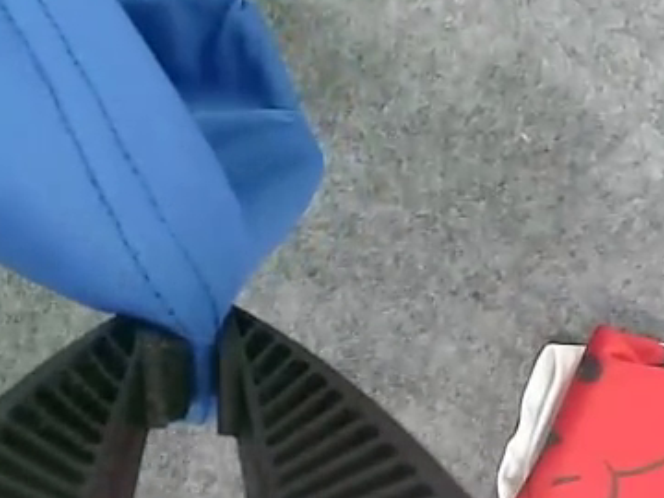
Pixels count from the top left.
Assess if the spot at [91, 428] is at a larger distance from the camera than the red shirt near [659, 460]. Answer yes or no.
no
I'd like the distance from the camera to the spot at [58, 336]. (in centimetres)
approximately 22.8cm
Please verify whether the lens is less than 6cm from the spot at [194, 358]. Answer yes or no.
no
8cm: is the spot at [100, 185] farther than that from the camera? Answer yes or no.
yes
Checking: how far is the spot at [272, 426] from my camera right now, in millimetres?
approximately 106mm
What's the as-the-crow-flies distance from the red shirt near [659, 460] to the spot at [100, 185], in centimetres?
approximately 20.7cm
